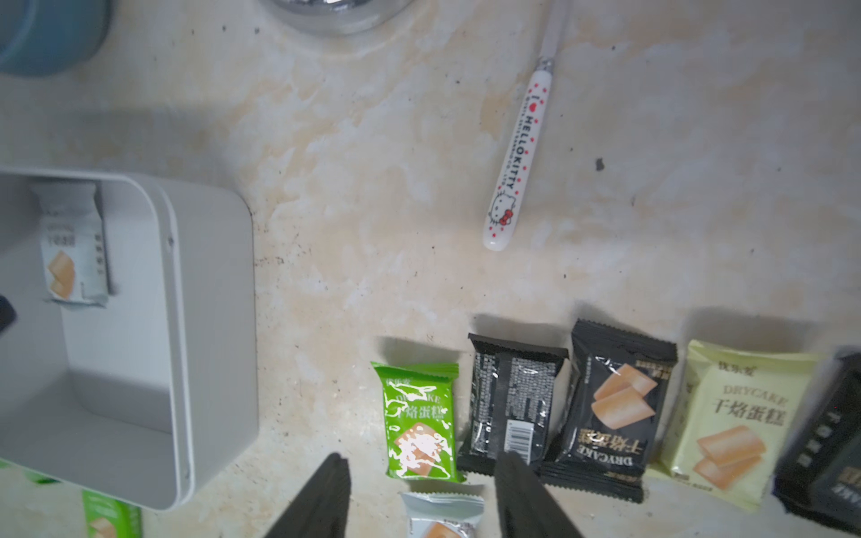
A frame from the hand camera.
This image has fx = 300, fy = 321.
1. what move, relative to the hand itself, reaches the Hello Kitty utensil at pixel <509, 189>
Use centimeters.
Right: 4 cm / up: 6 cm / forward: 9 cm
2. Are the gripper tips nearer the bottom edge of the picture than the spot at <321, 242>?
Yes
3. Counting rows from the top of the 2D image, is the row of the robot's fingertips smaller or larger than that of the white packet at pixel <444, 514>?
Smaller
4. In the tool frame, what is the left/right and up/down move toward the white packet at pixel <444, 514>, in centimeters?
Right: 1 cm / down: 12 cm
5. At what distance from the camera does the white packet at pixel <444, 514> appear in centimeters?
Approximately 19 cm
